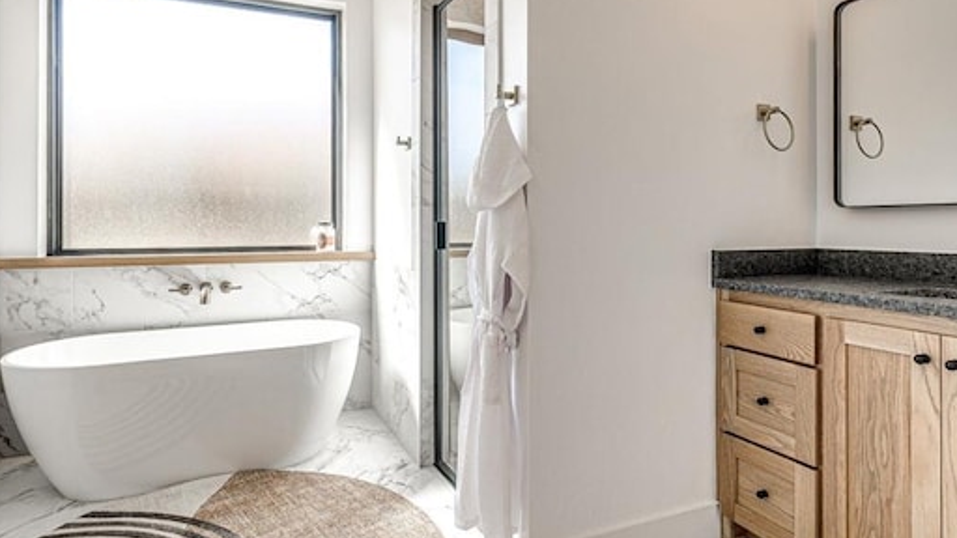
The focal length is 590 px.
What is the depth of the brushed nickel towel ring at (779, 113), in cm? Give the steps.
Endpoints: (767, 103), (787, 151)
Real size ≈ 17.7 cm
Size in pixels = √((787 - 767)² + (151 - 103)²) = 52 px
Depth = focal length · real size / size in pixels = 590 · 17.7 / 52 = 200.8 cm
